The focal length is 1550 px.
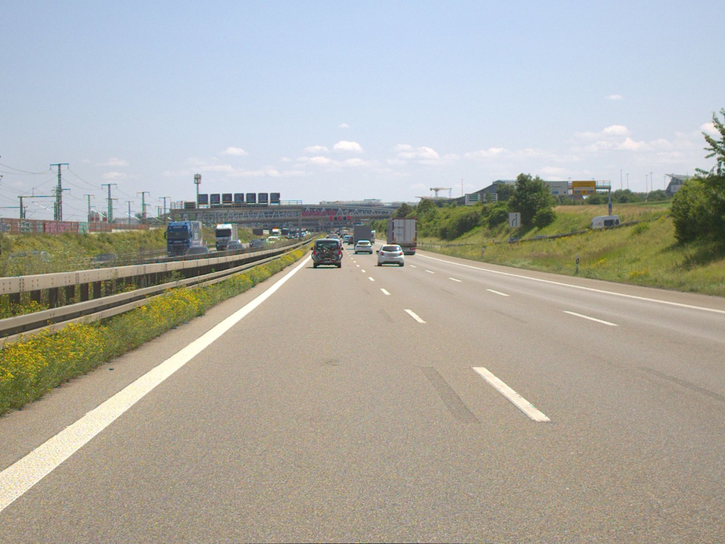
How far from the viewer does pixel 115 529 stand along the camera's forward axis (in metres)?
8.26

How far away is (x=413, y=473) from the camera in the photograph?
1026 cm

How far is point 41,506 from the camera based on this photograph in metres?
9.05

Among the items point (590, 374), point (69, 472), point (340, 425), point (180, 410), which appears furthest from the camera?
point (590, 374)

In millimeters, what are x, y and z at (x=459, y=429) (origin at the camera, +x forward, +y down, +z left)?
(12842, 1297, -801)

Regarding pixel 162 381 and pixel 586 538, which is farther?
pixel 162 381

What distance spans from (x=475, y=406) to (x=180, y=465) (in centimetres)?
465

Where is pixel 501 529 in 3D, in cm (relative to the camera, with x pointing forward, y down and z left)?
(833, 137, -74)

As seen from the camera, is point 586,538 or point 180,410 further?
point 180,410

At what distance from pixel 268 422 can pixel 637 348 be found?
1093 cm

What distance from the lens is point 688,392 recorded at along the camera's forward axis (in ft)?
52.9

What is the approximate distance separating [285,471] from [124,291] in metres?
16.6

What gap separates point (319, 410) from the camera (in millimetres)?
14224

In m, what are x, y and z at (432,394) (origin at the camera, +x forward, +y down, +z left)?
(15.75, 1.23, -0.71)

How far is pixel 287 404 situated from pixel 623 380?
4618mm

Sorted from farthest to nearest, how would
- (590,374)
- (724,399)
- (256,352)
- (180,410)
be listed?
(256,352)
(590,374)
(724,399)
(180,410)

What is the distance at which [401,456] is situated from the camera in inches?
438

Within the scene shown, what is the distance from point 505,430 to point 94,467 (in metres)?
3.77

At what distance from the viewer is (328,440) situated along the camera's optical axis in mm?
11888

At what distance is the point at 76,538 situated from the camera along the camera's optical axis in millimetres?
7974

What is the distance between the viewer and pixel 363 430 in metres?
12.6

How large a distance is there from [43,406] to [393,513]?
6331 millimetres

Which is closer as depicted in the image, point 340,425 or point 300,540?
point 300,540
